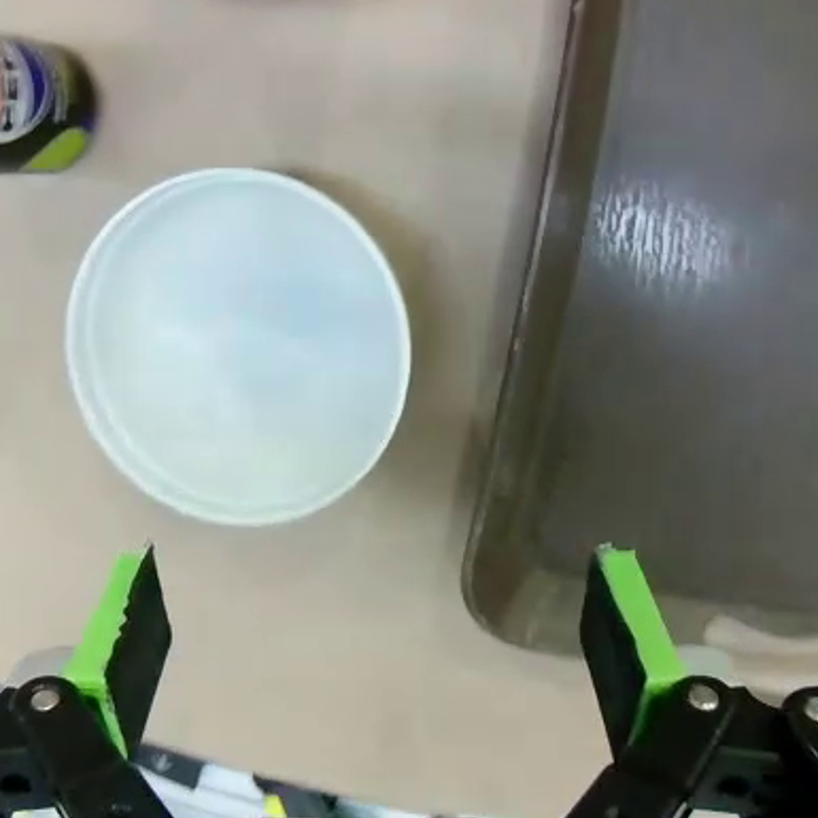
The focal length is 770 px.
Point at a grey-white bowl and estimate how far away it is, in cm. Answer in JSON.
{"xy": [239, 345], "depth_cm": 28.1}
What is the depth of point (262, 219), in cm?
25.9
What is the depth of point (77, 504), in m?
0.310
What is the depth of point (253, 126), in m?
0.264
